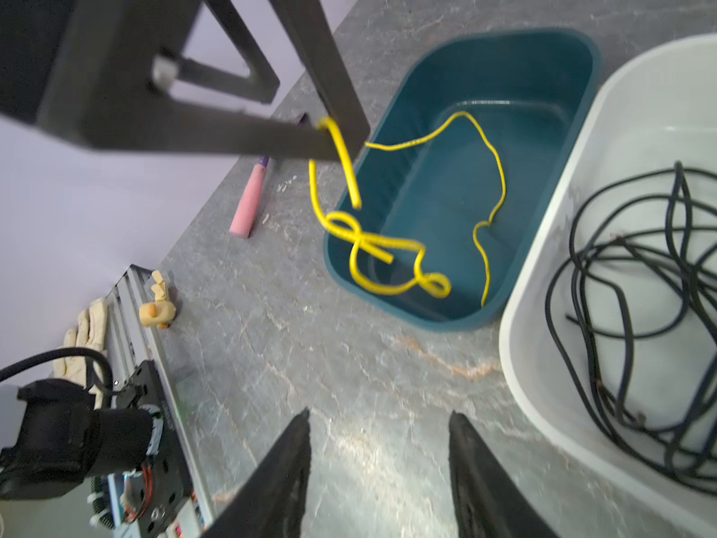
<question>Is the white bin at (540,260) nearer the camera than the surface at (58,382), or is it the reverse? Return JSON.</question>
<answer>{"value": "white bin at (540,260)"}</answer>
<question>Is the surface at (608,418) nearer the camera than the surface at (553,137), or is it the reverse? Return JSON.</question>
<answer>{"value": "surface at (608,418)"}</answer>
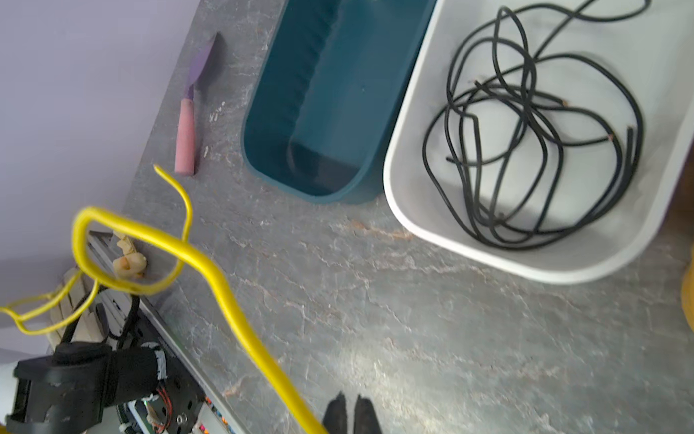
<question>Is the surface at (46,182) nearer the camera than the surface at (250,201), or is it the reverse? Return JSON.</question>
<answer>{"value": "surface at (250,201)"}</answer>
